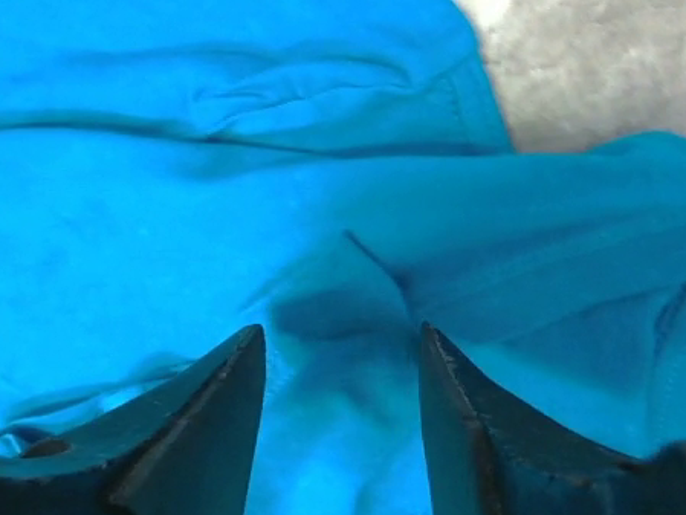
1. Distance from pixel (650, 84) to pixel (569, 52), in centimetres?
~2.0 centimetres
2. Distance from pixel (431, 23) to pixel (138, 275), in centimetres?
~10.7 centimetres
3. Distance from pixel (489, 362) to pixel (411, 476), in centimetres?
~4.7 centimetres
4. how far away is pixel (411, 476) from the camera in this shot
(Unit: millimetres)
~175 millimetres
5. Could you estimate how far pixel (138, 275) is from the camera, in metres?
~0.176 metres
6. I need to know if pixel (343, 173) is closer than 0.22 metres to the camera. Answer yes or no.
yes
